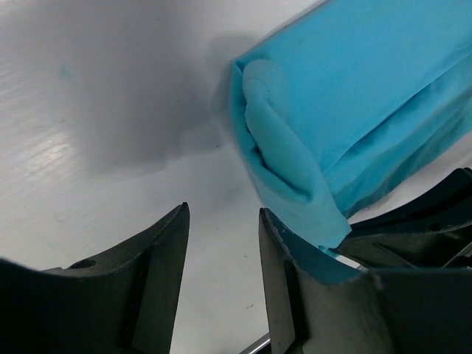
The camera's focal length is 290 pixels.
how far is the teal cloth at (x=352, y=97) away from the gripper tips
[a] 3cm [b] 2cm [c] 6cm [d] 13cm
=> d
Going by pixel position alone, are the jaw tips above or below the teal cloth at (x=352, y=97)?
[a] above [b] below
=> b
